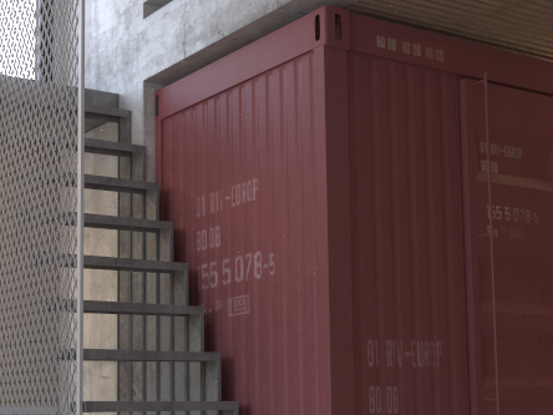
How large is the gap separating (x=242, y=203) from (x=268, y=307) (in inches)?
27.9

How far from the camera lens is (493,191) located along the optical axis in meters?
6.69

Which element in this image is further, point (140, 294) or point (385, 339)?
point (140, 294)

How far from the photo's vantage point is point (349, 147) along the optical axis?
6.13 metres

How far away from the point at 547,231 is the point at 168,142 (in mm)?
2554

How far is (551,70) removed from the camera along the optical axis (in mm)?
7198

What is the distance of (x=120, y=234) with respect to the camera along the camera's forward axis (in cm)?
769

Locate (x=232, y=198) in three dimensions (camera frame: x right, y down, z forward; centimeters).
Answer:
(-28, -5, 676)

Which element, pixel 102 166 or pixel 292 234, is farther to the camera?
pixel 102 166

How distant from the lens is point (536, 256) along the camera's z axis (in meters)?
6.82

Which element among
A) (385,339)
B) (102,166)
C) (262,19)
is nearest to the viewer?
(385,339)

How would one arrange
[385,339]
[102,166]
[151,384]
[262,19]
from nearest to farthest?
[385,339] < [262,19] < [151,384] < [102,166]

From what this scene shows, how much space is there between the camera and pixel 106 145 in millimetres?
7341

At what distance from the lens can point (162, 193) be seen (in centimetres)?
746

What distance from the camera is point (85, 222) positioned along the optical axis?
273 inches

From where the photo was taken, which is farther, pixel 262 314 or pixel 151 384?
pixel 151 384

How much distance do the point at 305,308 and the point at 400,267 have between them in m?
0.61

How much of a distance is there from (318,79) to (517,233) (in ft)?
5.39

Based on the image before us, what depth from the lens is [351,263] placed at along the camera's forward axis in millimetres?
6005

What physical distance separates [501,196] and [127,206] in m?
2.57

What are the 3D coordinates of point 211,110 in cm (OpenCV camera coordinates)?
(-42, -62, 705)

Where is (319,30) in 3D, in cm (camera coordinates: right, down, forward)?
(24, -102, 642)

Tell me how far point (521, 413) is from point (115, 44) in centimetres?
387
